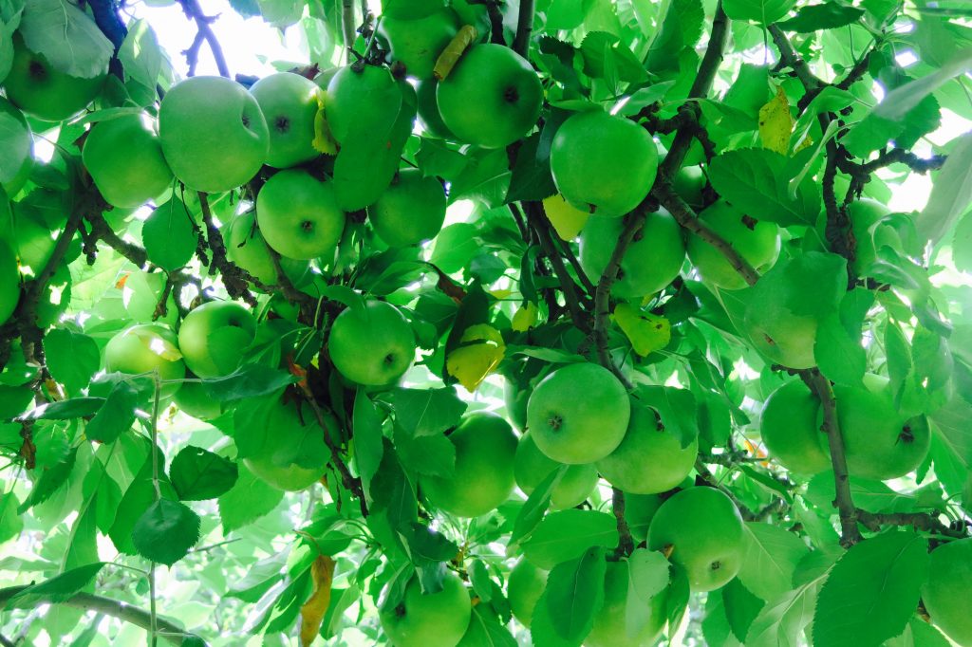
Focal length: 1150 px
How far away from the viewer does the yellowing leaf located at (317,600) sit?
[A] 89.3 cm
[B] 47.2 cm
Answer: A
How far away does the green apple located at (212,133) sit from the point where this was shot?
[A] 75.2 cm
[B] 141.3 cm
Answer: A
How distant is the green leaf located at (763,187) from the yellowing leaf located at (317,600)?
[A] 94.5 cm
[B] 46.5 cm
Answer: B
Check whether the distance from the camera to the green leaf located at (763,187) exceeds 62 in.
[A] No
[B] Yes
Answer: A
